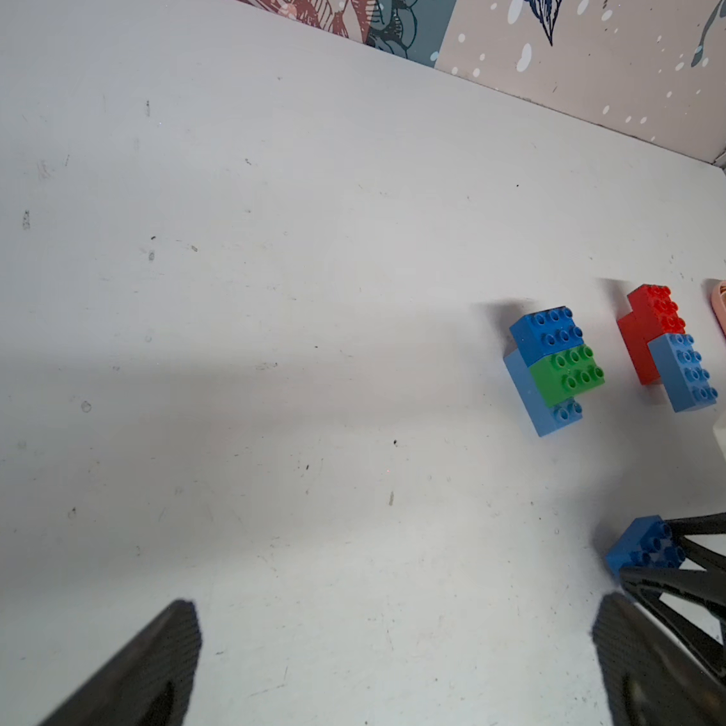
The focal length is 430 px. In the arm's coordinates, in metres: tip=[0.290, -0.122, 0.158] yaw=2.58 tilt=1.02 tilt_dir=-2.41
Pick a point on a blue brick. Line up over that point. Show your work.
Blue brick: pixel (678, 364)
Going straight down, the gripper lands at: (273, 614)
Offset right in the image ≈ 0.315 m
Offset up in the image ≈ 0.177 m
Image right, in the arm's axes = (cos(yaw), sin(yaw)) = (cos(2.58), sin(2.58)) = (-0.846, 0.533)
Image up, in the arm's axes = (-sin(yaw), cos(yaw)) = (-0.533, -0.846)
Move = offset right × image right + offset up × image up = 0.315 × (-0.846, 0.533) + 0.177 × (-0.533, -0.846) = (-0.361, 0.018) m
Goal = tip + move = (0.290, -0.122) + (-0.361, 0.018) = (-0.071, -0.104) m
Length of the move = √((-0.361)² + 0.018²) = 0.361 m
Lined up to begin with (within 0.02 m)? 0.361 ≥ 0.02, so no
